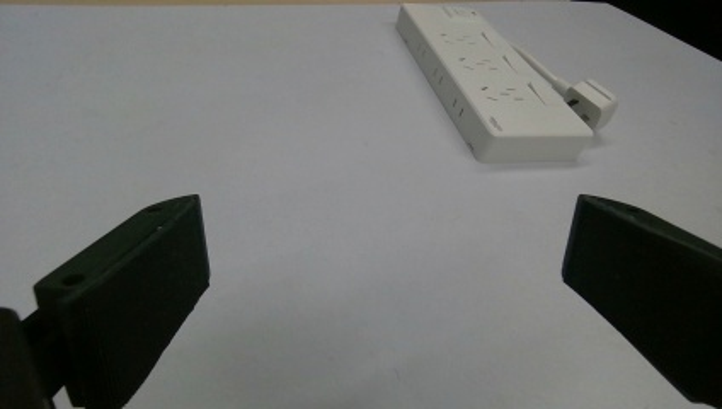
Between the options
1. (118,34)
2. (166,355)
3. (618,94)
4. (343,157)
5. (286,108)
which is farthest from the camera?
(618,94)

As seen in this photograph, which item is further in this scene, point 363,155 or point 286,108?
point 286,108

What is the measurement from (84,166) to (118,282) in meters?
0.178

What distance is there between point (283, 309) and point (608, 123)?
0.323 meters

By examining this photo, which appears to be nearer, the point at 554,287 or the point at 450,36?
the point at 554,287

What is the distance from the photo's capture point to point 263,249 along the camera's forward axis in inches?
7.18

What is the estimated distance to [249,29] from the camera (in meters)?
0.334

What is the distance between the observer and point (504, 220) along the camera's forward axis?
22.3 cm

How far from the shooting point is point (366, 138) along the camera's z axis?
0.254 m

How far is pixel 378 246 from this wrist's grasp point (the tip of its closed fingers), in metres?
0.086

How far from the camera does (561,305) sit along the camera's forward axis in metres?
0.189

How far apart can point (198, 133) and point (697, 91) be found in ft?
1.703

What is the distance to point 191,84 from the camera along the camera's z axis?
26.3 cm

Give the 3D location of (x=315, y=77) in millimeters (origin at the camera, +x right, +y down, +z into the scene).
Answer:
(-37, -102, 297)

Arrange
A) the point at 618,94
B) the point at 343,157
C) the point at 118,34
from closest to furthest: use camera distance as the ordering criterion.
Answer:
1. the point at 343,157
2. the point at 118,34
3. the point at 618,94

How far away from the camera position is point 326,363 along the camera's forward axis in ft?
0.497

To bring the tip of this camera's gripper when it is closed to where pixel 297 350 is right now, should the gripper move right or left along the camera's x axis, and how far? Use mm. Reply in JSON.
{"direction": "left", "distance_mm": 36}

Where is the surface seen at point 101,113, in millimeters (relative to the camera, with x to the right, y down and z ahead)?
(-162, -57, 228)

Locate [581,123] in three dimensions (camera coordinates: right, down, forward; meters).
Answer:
(0.159, -0.059, 0.266)

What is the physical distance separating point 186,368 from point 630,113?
410 mm

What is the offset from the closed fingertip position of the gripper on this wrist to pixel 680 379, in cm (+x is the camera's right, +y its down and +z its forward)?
(4.6, 2.9, -4.7)

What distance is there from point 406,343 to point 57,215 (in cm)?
17.5

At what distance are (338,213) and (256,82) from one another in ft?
0.452

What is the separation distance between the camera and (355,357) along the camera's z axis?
0.509 ft

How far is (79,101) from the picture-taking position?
0.232 meters

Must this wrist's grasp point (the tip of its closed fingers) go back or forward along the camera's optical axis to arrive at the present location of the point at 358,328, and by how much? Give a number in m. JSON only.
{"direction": "forward", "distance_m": 0.052}

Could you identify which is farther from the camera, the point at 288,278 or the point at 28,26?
the point at 28,26
